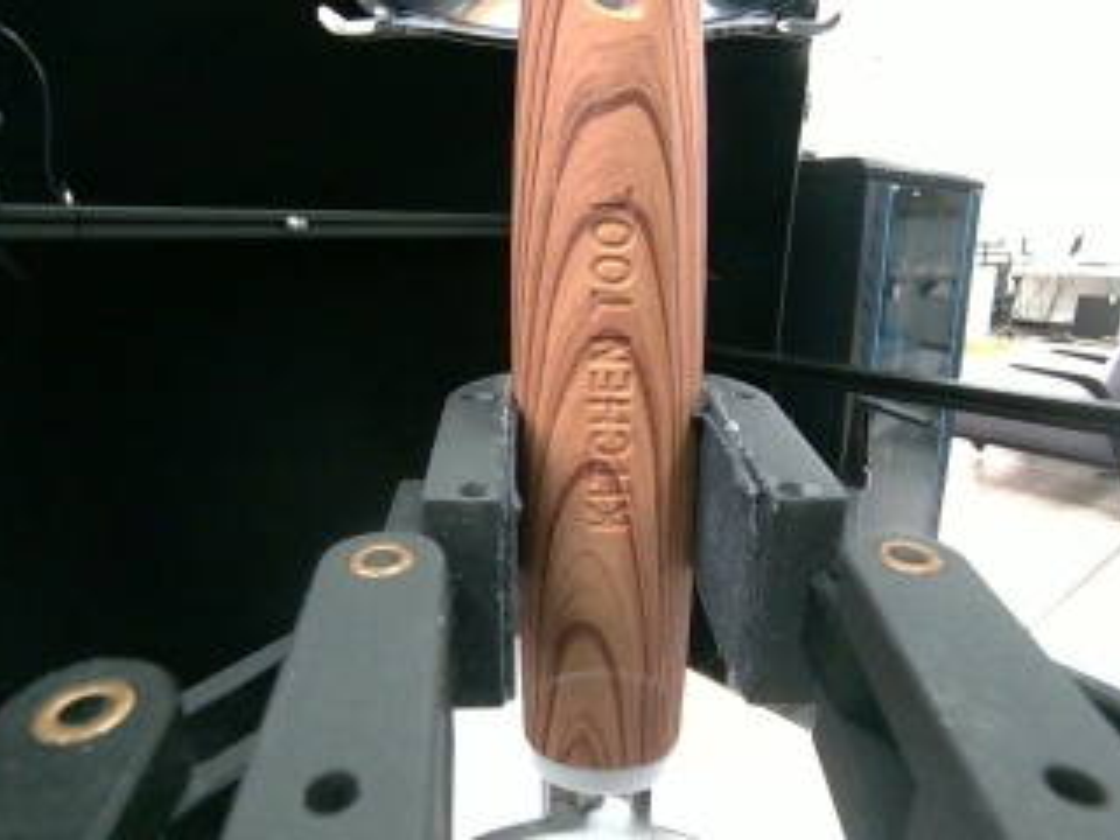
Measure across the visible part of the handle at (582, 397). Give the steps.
Real size ~ 2.3 cm
Edge pixels: (516, 397), (698, 397)
Size in the image = 698 - 516 = 182 px
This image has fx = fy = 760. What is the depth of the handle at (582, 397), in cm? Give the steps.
Depth = focal length * real size / size in the image = 760 * 2.3 / 182 = 9.6 cm
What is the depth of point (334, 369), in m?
1.151
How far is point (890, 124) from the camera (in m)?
4.017
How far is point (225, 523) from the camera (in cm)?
110.1
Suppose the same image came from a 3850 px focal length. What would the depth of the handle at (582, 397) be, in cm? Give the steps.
Depth = focal length * real size / size in the image = 3850 * 2.3 / 182 = 48.7 cm
